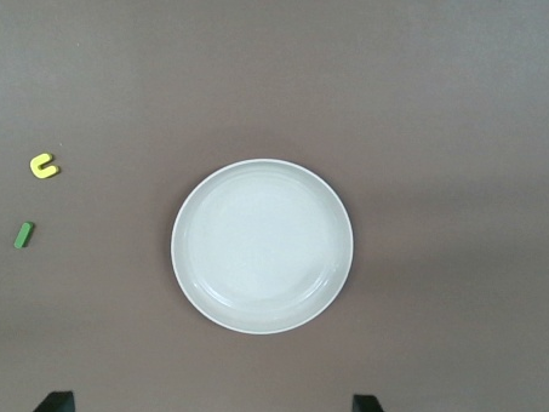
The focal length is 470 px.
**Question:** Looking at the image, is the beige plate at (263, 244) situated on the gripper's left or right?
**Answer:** right

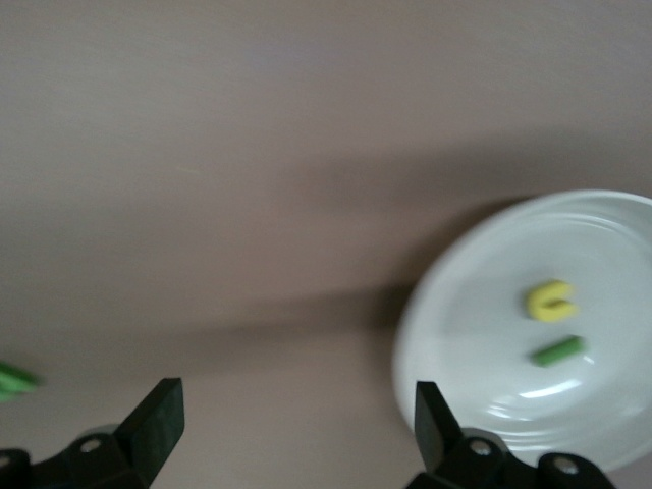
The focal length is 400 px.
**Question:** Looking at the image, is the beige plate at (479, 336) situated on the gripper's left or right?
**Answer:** right

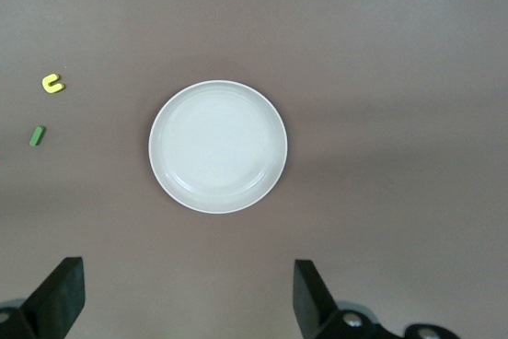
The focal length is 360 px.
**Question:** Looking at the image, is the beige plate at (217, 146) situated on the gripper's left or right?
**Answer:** right

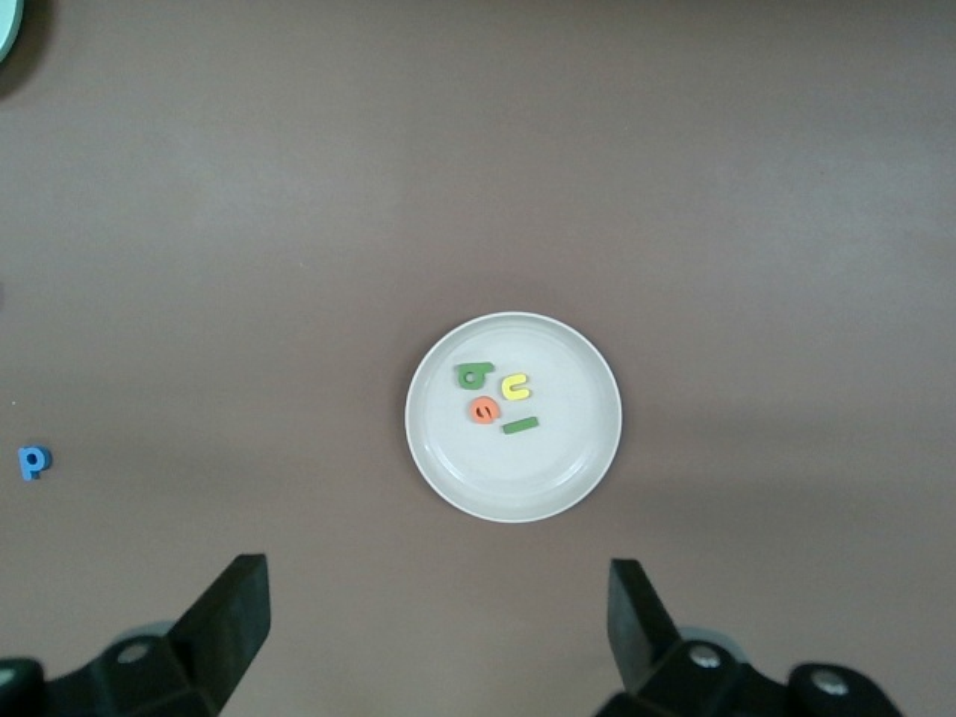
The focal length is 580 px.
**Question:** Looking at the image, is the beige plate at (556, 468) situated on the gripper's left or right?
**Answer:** right

